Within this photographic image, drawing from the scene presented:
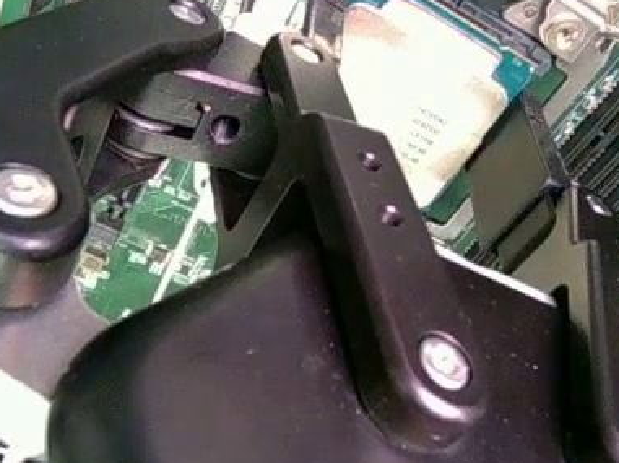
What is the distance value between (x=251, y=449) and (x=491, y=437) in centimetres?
3.1

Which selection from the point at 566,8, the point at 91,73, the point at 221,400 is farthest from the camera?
the point at 566,8

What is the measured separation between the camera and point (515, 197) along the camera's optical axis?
136 millimetres

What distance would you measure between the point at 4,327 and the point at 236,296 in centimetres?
2.5

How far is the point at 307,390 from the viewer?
0.230 ft

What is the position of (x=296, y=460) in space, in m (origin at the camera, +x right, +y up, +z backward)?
(-0.001, -0.022, -0.064)

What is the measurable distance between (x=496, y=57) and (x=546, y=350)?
0.07 m

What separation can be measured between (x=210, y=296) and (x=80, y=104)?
0.121 feet

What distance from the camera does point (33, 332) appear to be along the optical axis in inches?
2.87

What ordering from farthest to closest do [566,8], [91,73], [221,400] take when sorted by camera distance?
[566,8] > [91,73] > [221,400]

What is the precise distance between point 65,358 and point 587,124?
123 mm

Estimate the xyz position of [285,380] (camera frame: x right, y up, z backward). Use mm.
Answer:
(-3, -16, -70)

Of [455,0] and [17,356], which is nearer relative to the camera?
[17,356]

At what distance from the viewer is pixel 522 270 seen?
12.3 cm

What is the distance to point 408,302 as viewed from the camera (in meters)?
0.08

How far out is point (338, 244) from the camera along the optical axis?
0.273ft

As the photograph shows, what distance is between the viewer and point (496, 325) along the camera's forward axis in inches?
3.61

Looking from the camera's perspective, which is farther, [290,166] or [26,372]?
[290,166]

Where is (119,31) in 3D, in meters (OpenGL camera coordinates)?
(-0.029, 0.031, -0.100)

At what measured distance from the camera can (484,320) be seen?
9.1 centimetres

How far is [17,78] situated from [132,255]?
111mm

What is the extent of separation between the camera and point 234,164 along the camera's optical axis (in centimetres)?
12.2

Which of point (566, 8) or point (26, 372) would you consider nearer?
point (26, 372)
